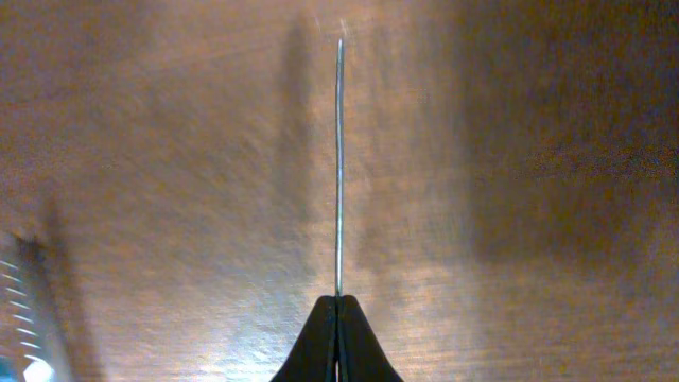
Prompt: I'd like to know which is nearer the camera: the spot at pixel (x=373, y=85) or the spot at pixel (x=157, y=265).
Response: the spot at pixel (x=373, y=85)

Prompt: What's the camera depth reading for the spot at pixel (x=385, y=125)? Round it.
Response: 11cm

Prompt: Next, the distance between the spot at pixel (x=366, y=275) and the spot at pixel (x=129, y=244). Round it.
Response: 9cm

